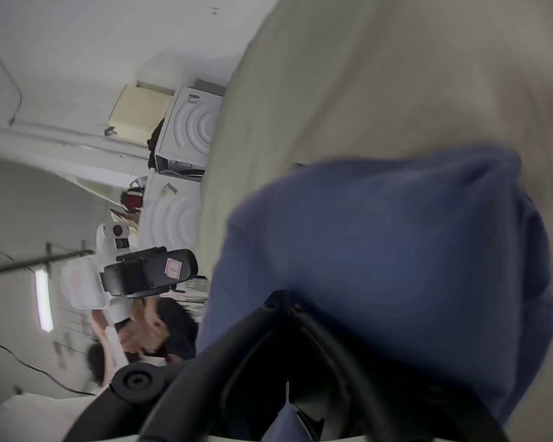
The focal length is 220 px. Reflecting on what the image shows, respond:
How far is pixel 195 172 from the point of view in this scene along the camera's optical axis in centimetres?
130.0

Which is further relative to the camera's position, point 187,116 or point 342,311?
point 187,116

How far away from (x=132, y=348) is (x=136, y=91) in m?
1.839

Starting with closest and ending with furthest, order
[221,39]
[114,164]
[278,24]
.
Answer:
[278,24], [221,39], [114,164]

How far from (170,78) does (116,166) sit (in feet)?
3.863

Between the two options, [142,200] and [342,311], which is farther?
[142,200]

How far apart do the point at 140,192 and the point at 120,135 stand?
718mm

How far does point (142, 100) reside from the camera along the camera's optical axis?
1318 millimetres

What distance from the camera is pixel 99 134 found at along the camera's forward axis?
1775 mm

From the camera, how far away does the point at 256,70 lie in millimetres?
323

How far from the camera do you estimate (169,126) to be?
3.920 ft

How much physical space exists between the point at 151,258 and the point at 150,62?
1658 millimetres

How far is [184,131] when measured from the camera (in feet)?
4.060

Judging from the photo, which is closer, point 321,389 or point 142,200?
point 321,389

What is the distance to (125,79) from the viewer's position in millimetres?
1256

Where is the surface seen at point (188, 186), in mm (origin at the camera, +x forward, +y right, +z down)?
(1245, -538, -199)

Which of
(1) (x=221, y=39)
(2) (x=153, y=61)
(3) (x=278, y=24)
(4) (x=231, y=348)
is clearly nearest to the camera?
(4) (x=231, y=348)

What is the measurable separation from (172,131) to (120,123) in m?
0.537

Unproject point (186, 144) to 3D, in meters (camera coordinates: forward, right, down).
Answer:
(1.241, -0.572, -0.471)

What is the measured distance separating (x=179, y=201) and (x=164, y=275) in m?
1.112

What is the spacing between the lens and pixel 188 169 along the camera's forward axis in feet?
4.247

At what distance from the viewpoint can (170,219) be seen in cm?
119.3

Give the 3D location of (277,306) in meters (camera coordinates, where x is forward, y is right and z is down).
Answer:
(0.092, 0.000, 0.038)
